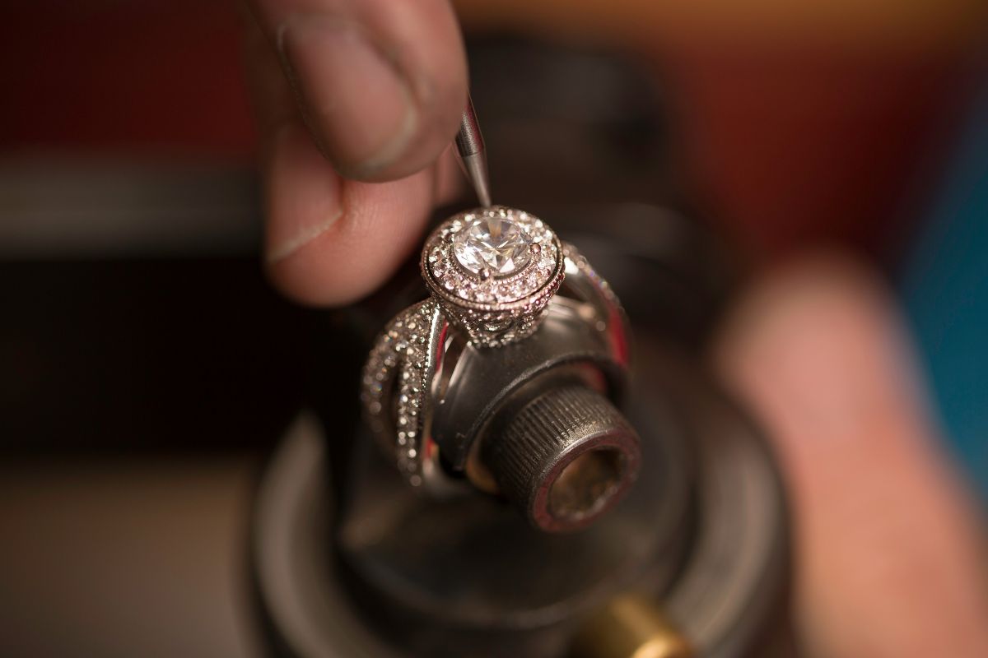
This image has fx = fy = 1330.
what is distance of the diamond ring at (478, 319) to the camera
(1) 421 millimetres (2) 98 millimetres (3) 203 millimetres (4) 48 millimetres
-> 2
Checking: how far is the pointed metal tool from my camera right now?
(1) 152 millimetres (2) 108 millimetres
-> 2
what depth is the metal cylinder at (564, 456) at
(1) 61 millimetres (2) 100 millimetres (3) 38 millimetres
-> 2
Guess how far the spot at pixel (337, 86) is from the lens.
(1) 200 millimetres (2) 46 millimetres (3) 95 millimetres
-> 3
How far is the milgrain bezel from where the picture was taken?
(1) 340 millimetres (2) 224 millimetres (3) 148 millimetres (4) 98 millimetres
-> 4
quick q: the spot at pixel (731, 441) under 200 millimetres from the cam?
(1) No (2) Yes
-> 2
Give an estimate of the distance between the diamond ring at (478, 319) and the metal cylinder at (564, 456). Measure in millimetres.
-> 12 millimetres.
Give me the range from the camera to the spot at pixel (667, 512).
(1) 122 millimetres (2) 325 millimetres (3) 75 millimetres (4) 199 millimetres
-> 1
